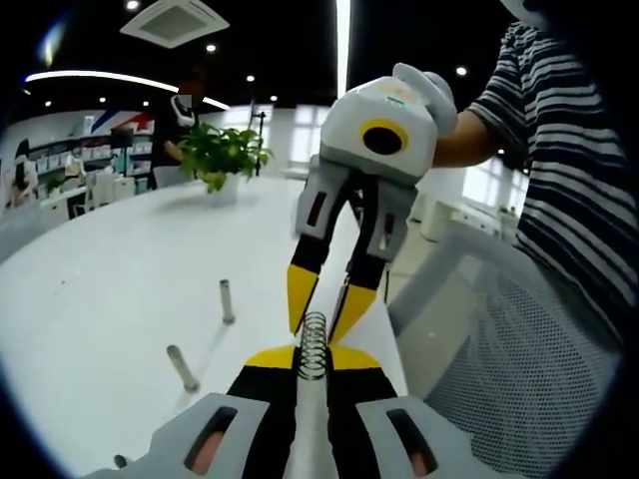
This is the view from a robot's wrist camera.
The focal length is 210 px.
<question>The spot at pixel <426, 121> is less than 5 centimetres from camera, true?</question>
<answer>no</answer>
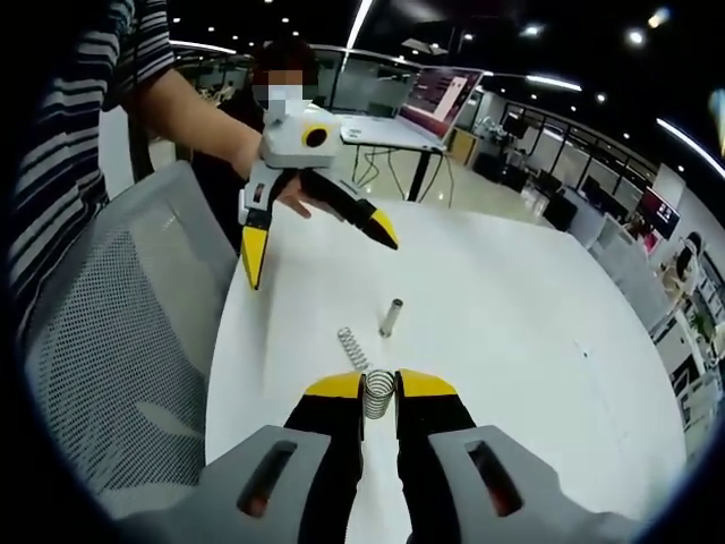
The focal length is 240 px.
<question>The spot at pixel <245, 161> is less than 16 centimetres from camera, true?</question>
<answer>no</answer>
